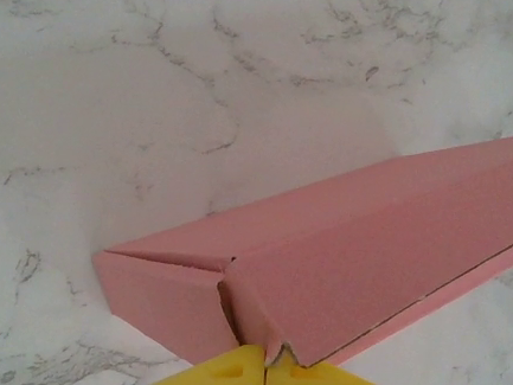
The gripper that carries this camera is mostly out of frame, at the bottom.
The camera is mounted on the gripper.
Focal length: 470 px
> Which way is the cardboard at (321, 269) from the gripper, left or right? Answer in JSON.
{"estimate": "right"}
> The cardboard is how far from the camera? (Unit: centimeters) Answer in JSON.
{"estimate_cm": 10.8}
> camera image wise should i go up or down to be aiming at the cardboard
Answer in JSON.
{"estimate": "up"}
